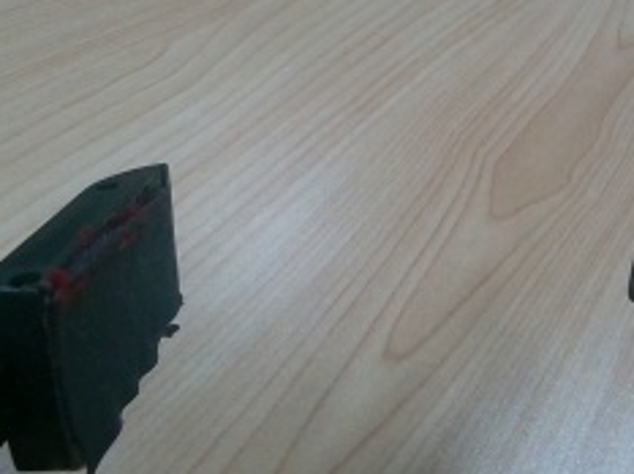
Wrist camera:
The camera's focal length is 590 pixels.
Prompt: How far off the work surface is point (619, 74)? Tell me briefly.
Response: Measured up from the work surface, point (619, 74) is at 0 centimetres.

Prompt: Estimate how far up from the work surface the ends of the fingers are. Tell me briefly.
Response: The fingertips are 5 centimetres off the work surface.

